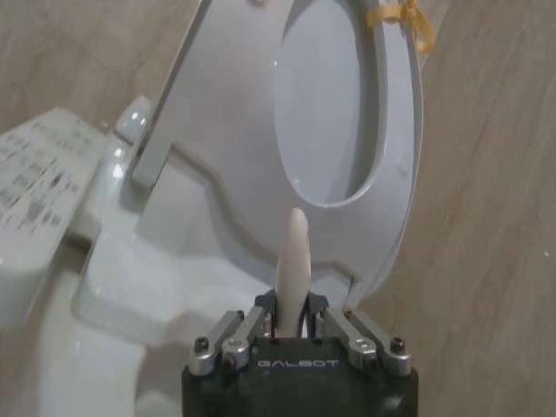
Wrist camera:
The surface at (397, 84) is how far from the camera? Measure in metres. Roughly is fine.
About 0.49m.
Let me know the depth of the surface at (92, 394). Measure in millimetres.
Somewhere near 210mm.
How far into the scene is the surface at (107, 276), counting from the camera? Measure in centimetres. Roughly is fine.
28cm from the camera.
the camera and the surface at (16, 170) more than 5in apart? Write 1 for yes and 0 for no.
1
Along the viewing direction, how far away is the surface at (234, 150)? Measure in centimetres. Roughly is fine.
Around 34cm.
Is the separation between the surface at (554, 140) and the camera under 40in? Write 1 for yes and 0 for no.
1
